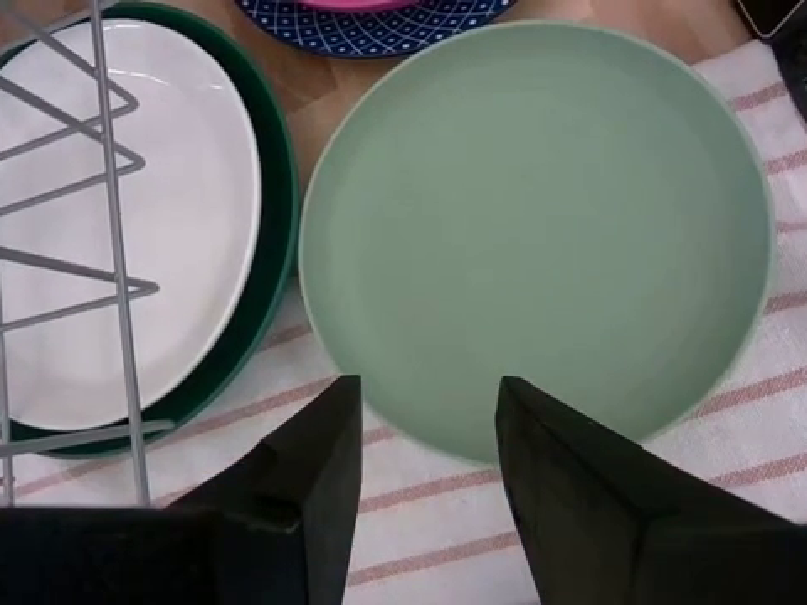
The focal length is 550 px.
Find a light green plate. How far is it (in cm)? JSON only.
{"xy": [535, 244], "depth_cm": 25.4}
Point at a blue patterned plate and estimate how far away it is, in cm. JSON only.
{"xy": [397, 32], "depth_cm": 27.6}
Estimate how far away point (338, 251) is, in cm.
27.3
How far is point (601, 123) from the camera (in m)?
0.248
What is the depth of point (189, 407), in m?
0.270
